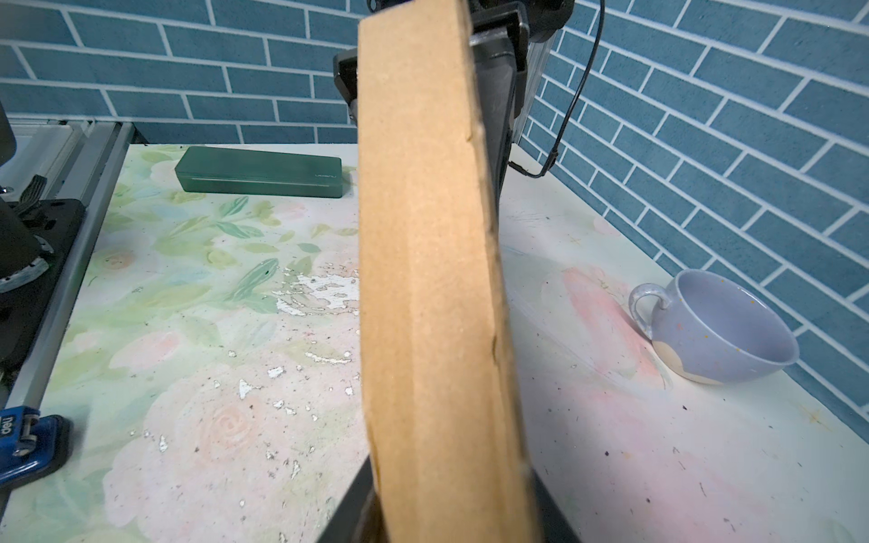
Could you estimate the x, y, z coordinates of the mug relative to the camera? I'd like them in cm, and the axes are x right, y down, z forward. Answer: (26.4, 5.2, 28.5)
